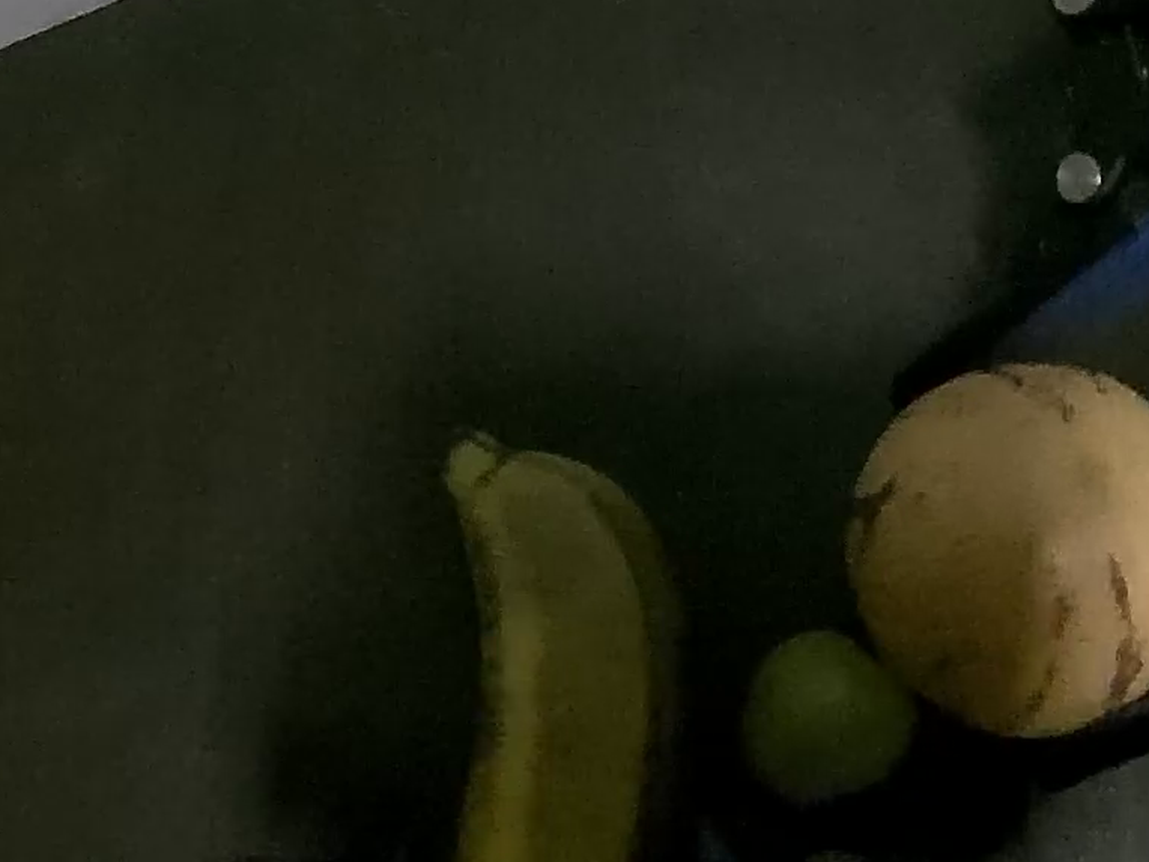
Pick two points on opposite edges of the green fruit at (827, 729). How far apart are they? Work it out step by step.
Real size: about 2.3 cm
Edge pixels: (761, 663), (879, 781)
Size in pixels = sqrt((879 - 761)^2 + (781 - 663)^2) = 167 px
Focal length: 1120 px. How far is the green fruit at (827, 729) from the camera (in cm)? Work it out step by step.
Depth = focal length * real size / size in pixels = 1120 * 2.3 / 167 = 15.4 cm
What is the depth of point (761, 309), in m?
0.19
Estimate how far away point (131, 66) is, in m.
0.26
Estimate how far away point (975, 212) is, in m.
0.19
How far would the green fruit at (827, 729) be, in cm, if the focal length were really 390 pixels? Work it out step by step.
Depth = focal length * real size / size in pixels = 390 * 2.3 / 167 = 5.4 cm
